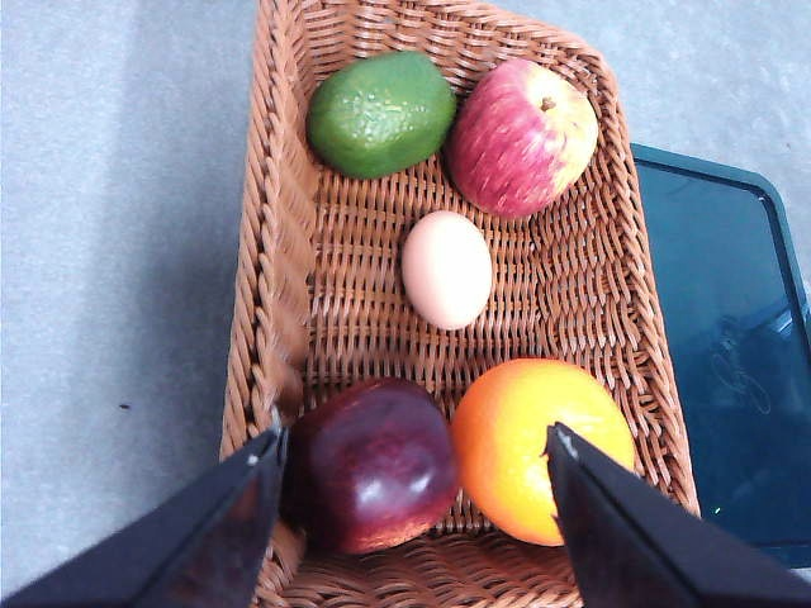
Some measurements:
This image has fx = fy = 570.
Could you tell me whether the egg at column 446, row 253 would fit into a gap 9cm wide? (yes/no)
Yes

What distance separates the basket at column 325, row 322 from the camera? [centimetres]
About 27.4cm

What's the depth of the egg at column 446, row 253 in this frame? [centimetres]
About 26.8cm

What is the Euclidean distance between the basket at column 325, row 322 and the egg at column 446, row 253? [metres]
About 0.066m

